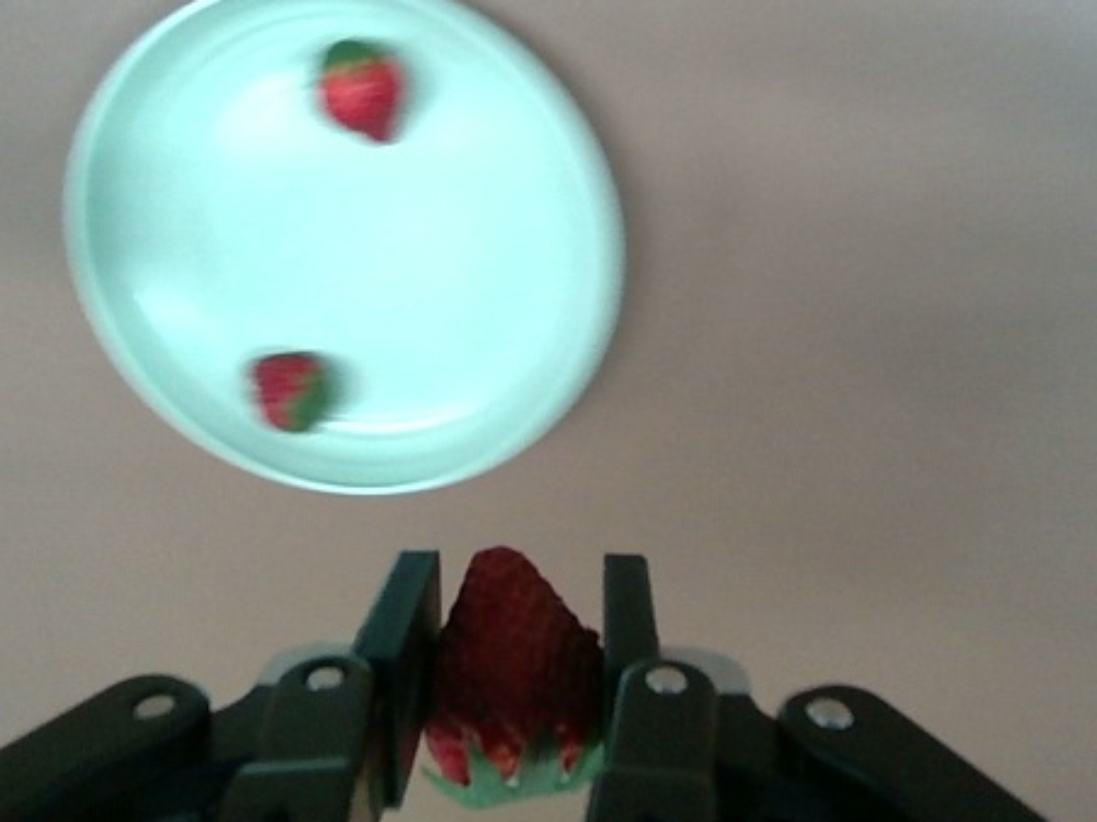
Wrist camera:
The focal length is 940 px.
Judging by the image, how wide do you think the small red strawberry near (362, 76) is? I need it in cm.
Around 2.9 cm
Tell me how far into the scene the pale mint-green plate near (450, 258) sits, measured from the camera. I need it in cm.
Around 36.2 cm
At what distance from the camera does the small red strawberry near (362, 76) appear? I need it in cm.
Around 31.9 cm
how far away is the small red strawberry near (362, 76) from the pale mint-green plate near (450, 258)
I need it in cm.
Around 7.8 cm
